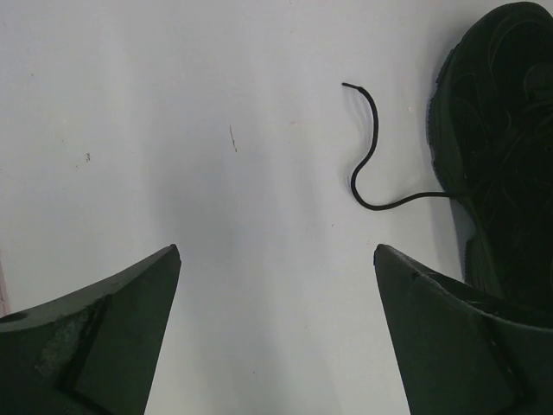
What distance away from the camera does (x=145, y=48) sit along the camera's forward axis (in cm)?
31.5

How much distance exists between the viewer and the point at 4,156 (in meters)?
0.321

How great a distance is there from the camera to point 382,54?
314mm

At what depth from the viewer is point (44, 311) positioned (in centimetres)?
7.6

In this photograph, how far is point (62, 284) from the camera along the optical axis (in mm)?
325

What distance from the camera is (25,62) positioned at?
1.042 feet

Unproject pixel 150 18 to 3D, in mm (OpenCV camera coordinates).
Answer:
(-121, -180, 315)

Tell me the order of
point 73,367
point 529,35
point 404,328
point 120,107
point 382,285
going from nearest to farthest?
point 73,367 → point 404,328 → point 382,285 → point 529,35 → point 120,107

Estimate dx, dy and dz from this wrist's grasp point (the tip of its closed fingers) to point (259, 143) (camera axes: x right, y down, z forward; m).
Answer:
(-0.017, -0.081, 0.168)

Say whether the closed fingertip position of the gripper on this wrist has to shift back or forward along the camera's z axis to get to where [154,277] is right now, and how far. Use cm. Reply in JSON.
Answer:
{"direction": "back", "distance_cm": 3.1}

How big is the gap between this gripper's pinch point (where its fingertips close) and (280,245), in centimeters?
17.3

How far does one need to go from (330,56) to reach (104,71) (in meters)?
0.214

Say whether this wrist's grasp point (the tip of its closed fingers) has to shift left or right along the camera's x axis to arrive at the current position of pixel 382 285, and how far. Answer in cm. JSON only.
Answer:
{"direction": "right", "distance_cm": 4.4}

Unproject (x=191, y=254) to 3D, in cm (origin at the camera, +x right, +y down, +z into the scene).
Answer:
(-8.4, 4.3, 32.3)

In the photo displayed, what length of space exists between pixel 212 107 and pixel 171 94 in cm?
4.1

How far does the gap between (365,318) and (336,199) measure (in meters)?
0.118

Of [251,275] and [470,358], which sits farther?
[251,275]

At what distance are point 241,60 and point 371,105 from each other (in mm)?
128

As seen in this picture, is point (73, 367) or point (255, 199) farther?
point (255, 199)

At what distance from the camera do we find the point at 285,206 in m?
0.320

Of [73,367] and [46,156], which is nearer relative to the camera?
[73,367]

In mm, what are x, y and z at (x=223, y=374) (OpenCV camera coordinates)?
(-55, 161, 328)

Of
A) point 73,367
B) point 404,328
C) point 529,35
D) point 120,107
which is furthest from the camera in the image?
point 120,107

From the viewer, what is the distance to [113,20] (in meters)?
0.315

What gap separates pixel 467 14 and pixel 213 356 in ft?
1.326

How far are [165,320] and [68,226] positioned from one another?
0.253 m

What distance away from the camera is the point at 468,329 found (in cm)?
7.5
